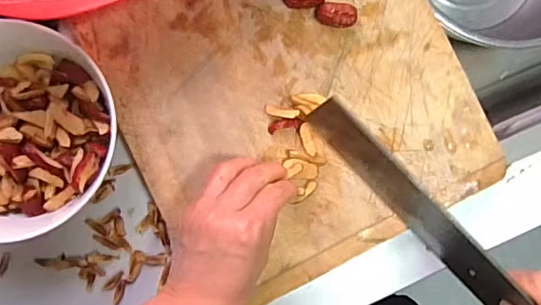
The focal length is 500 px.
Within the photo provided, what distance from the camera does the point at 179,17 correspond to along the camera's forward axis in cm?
41.2

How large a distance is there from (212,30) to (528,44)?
1.256 ft

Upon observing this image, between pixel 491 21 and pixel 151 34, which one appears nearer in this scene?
pixel 151 34

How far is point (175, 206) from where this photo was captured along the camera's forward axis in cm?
40.7

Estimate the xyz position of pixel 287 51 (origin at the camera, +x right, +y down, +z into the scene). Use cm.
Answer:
(1.4, -8.5, 41.7)

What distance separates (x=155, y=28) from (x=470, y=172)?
0.961 ft

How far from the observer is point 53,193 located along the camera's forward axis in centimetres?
38.9

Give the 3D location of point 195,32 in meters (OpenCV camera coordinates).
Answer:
(-0.062, -0.100, 0.413)

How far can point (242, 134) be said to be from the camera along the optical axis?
1.362 ft

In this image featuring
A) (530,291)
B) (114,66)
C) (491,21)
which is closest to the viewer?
(530,291)

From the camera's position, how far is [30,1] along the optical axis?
318 millimetres

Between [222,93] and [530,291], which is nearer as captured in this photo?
[530,291]

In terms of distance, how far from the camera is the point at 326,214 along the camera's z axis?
1.368ft

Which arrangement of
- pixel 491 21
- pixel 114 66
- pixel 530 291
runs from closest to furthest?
pixel 530 291, pixel 114 66, pixel 491 21

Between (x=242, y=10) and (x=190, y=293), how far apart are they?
0.228m

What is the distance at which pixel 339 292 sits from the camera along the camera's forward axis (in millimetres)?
462

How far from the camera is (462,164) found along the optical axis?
42.5 centimetres

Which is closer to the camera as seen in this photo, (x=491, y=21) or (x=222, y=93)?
(x=222, y=93)

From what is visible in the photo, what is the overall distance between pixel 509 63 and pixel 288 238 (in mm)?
445

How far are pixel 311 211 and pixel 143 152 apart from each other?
146 mm

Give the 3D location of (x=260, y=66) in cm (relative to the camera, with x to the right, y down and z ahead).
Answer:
(-0.8, -7.2, 41.5)

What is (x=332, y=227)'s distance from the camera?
41.7 centimetres

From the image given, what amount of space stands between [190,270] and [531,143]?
335 mm
